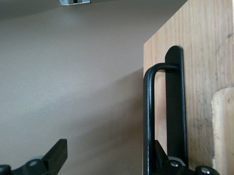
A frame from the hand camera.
- the black bar handle at (149, 120) separation from fingertips (mm): 55
